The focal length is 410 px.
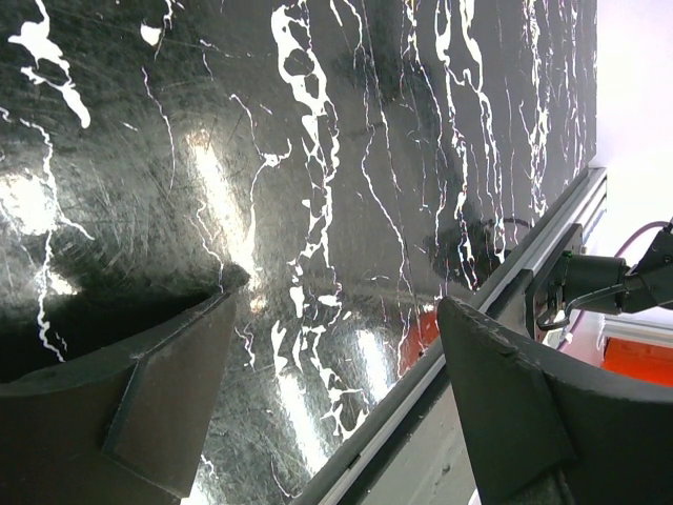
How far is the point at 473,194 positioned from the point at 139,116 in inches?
9.51

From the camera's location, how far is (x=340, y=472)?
218 millimetres

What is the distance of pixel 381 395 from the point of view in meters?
0.236

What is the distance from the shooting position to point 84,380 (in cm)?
7.2

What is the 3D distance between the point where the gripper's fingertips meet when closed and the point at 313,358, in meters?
0.052

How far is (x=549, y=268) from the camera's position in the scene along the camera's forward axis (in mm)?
423

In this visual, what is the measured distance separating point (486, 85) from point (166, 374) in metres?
0.302

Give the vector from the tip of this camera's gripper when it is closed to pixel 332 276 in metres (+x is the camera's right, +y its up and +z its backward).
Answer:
(-0.001, 0.010, -0.047)

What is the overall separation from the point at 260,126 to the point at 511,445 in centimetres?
13.4

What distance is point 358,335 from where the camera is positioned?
0.215 metres

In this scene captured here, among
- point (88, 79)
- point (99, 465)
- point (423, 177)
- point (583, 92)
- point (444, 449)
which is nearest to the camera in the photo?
point (99, 465)

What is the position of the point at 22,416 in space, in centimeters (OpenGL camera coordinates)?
(-4.1, -2.1, -5.3)

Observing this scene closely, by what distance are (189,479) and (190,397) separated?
0.076ft

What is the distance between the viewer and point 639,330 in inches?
27.95

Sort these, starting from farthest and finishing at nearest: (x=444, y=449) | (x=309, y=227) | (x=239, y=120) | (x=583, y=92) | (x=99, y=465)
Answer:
(x=583, y=92), (x=444, y=449), (x=309, y=227), (x=239, y=120), (x=99, y=465)

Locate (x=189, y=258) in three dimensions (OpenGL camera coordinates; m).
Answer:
(-0.051, -0.001, -0.142)

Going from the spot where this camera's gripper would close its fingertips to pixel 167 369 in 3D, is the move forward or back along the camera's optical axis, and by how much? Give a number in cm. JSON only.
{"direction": "back", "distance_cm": 5.3}

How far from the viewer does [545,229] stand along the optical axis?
0.453 meters

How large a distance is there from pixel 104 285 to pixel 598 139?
745mm

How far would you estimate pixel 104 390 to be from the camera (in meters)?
0.071

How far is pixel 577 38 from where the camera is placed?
1.572 ft

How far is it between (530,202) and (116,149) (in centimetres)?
37.9

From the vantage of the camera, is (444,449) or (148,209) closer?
(148,209)

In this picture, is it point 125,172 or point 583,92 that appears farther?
point 583,92

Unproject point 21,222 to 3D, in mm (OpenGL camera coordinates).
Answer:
(-82, 9, -106)

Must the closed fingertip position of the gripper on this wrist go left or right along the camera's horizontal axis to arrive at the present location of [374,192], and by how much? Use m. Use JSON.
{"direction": "right", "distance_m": 0.021}

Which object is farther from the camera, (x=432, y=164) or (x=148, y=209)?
(x=432, y=164)
